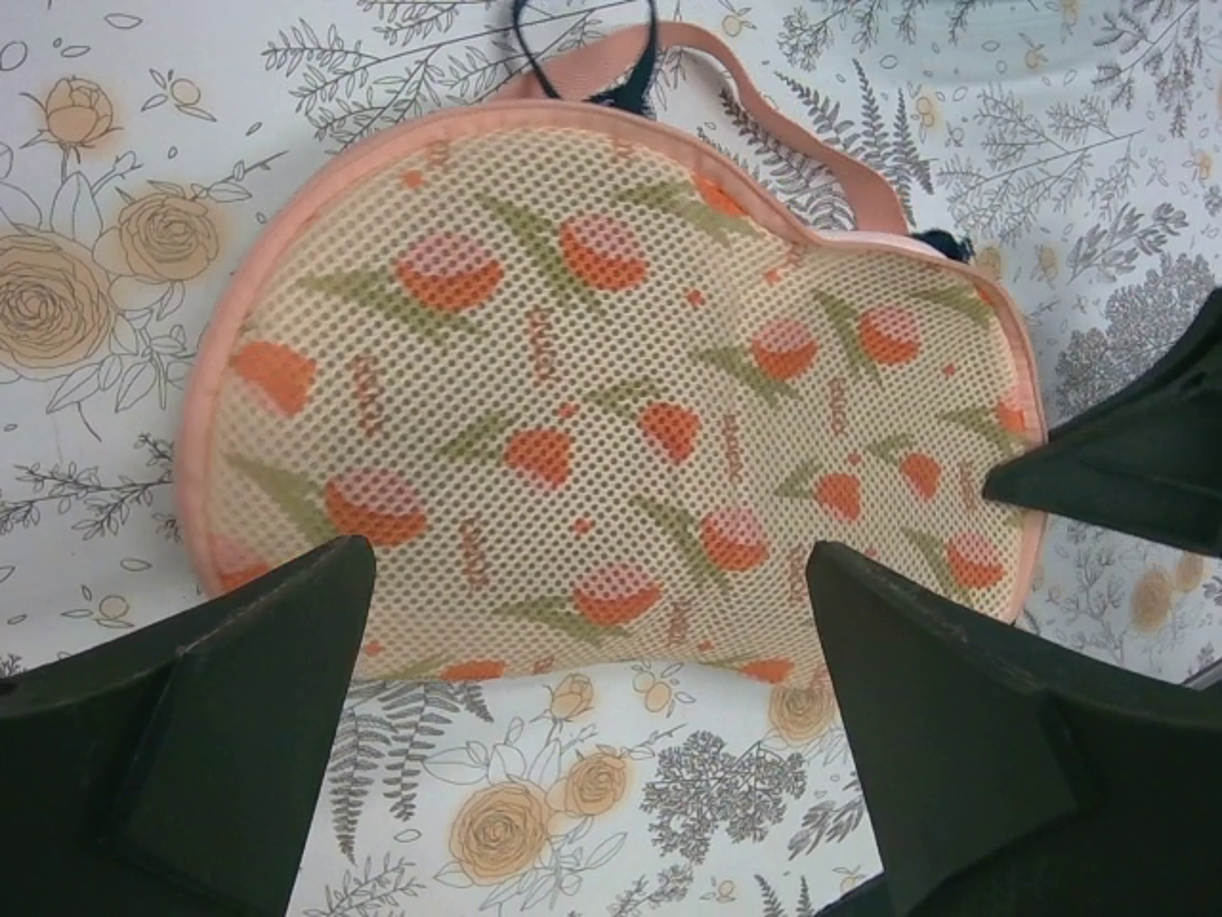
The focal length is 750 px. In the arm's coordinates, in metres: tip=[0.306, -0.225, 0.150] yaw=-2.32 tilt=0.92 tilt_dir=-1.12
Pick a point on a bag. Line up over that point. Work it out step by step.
Bag: at (531, 348)
Spot straight below the gripper: (475, 516)
Error right in the picture ≈ 0.017 m
Error up in the picture ≈ 0.050 m
Picture right, in the arm's axes = (cos(yaw), sin(yaw)) = (cos(-2.32), sin(-2.32)) = (-0.681, -0.732)
Picture up, in the arm's axes = (-sin(yaw), cos(yaw)) = (0.732, -0.681)
Move = error right × picture right + error up × picture up = 0.017 × (-0.681, -0.732) + 0.050 × (0.732, -0.681) = (0.025, -0.046) m
Goal = tip + move = (0.306, -0.225) + (0.025, -0.046) = (0.331, -0.271) m
Distance to move = √(0.025² + (-0.046)²) = 0.052 m
Lined up to begin with (within 0.02 m)? 0.052 ≥ 0.02, so no
